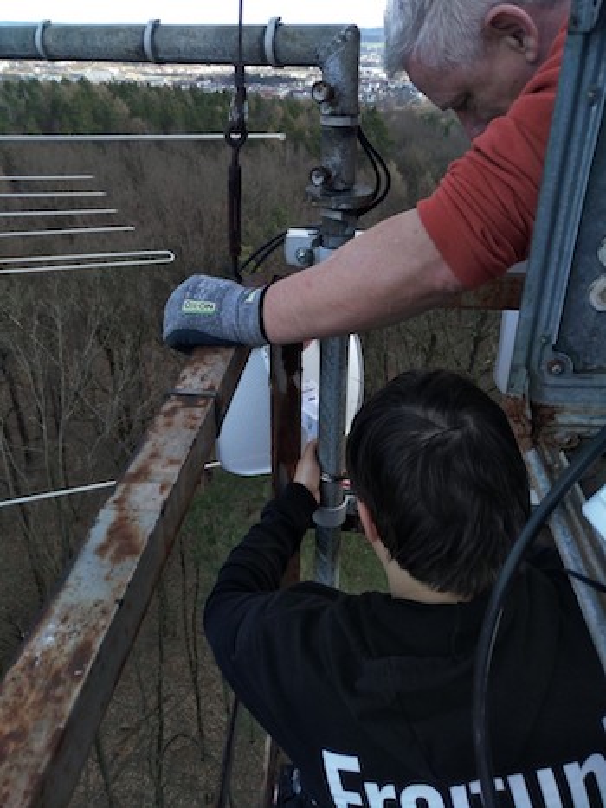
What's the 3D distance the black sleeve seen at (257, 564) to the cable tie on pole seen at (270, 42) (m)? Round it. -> 0.7
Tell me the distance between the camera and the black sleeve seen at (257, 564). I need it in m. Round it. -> 1.7
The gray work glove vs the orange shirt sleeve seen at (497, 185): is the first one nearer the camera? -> no
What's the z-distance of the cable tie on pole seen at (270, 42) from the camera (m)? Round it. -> 1.7
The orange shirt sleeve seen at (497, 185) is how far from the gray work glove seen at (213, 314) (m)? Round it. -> 0.5
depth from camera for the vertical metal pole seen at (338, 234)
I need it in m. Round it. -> 1.8
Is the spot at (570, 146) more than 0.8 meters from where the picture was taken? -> yes
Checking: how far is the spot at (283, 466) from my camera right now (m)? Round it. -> 2.2
